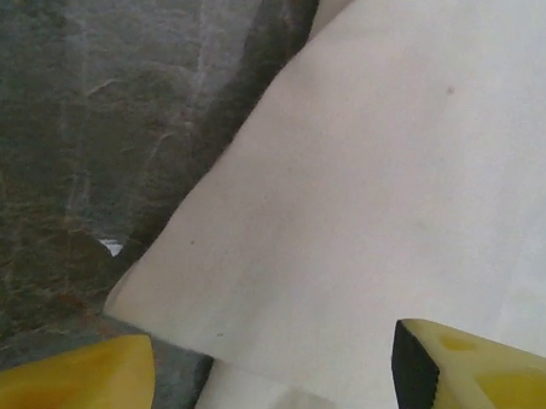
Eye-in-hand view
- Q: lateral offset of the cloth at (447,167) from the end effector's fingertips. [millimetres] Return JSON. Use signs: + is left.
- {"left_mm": -49}
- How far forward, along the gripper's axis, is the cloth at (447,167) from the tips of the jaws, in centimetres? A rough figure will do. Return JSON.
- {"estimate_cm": 5}
